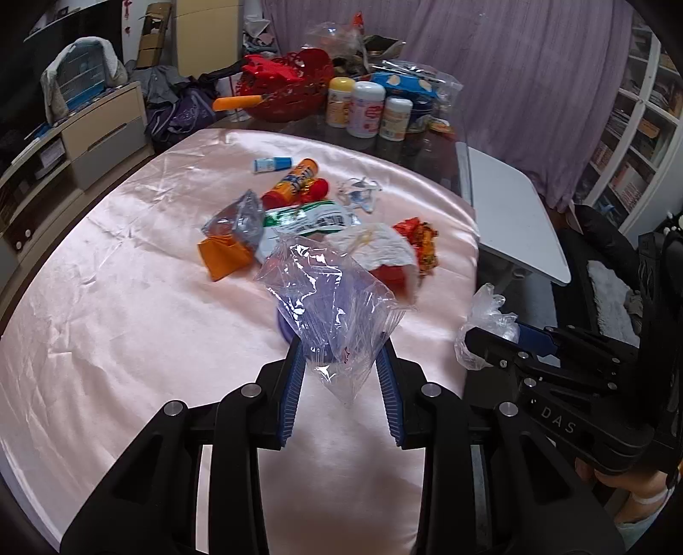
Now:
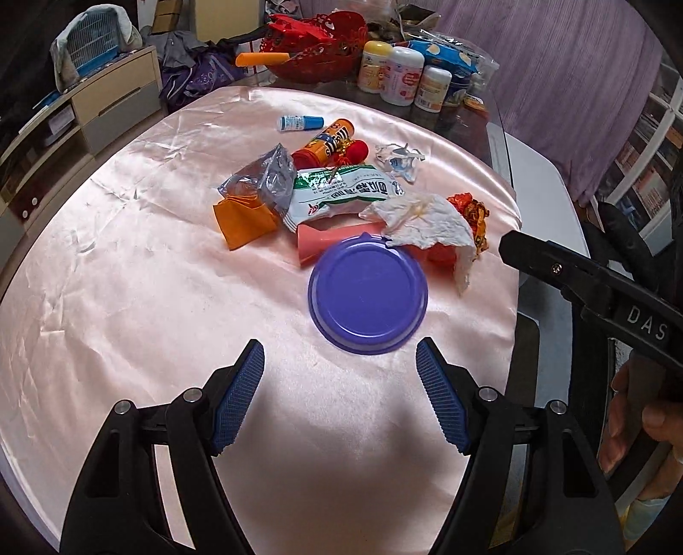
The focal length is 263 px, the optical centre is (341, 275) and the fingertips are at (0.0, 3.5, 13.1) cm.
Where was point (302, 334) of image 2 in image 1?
[275, 349]
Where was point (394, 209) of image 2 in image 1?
[343, 240]
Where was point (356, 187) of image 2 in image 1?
[316, 222]
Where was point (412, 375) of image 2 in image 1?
[372, 379]
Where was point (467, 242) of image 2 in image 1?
[408, 261]
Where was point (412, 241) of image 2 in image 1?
[360, 265]
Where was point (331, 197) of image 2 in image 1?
[295, 232]
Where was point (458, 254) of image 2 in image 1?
[405, 273]
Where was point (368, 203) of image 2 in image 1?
[324, 235]
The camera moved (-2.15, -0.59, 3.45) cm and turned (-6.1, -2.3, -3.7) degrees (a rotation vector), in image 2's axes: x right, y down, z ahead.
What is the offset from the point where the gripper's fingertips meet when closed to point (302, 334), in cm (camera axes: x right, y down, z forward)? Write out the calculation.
Match in image 1: (275, 349)
Lens distortion: too large to triangulate
Estimated depth ≈ 16.4 cm
Right of the camera = (x - centre x) × depth / focal length = (302 - 341) × 16.4 / 263 = -2.4 cm
Down from the camera = (y - centre y) × depth / focal length = (334 - 275) × 16.4 / 263 = 3.7 cm
From the fingertips = (right, down, depth) - fingertips = (-2.4, 3.7, 16.4) - (0.0, 3.5, 13.1) = (-2.4, 0.2, 3.3) cm
If I closed now, would that point be between the fingertips? no
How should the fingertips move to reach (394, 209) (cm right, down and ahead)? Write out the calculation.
Match in image 1: (343, 240)
Lens distortion: small
Corrected for the turn = (343, 240) rotated by (6.1, 2.3, 3.7) degrees = (357, 211)
Disparity in x = 357 - 394 = -37 px
Pixels from centre = 357 - 341 = 16 px
Depth = (focal length × move right - pixels from centre × move ahead) / disparity = (263 × (-2.15) - 16 × 3.45) / (-37) = (-565.45 - 55.2) / (-37) = -620.65 / (-37) = 16.8 cm
Right of the camera = (x - centre x) × depth / focal length = (394 - 341) × 16.8 / 263 = 3.4 cm
Down from the camera = (y - centre y) × depth / focal length = (209 - 275) × 16.8 / 263 = -4.2 cm
From the fingertips = (right, down, depth) - fingertips = (3.4, -4.2, 16.8) - (0.0, 3.5, 13.1) = (3.4, -7.7, 3.7) cm
If I closed now, would that point be between the fingertips? no
